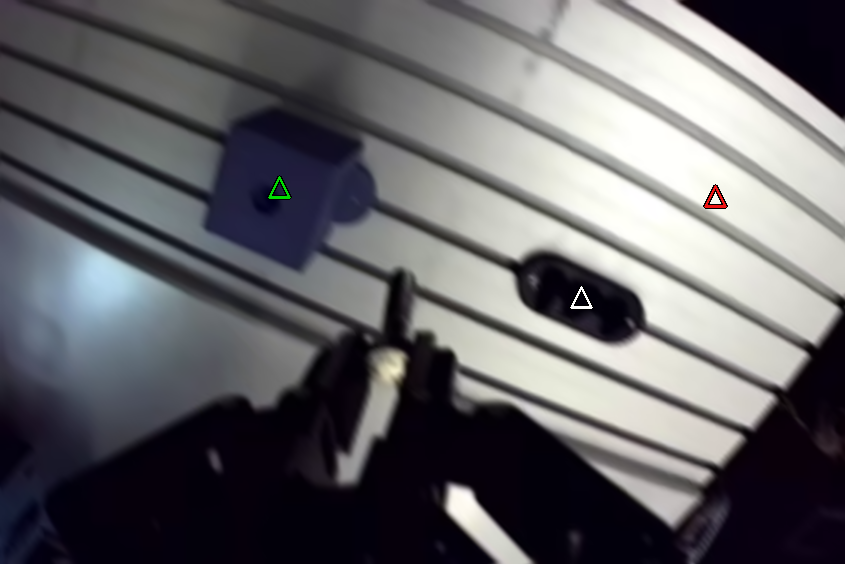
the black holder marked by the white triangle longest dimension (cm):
10.7
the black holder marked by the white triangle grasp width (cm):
4.4
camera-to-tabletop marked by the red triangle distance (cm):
39.8
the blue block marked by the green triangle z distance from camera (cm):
33.4
